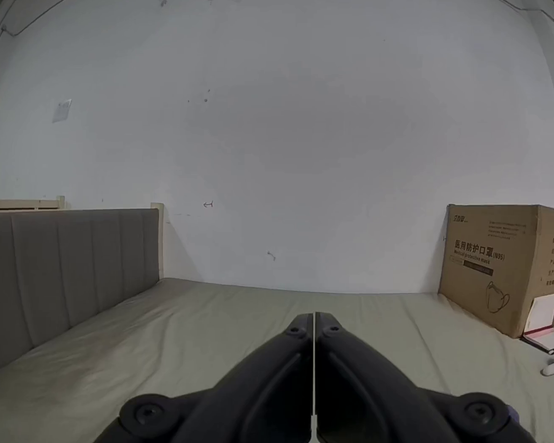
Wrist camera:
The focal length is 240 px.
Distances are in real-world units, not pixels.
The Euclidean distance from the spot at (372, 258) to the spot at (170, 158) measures 115.6 cm.
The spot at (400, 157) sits 108.1 cm from the camera.
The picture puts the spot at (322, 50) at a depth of 107.8 cm.
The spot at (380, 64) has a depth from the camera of 105.6 cm.
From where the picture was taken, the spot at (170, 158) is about 117.1 cm away.
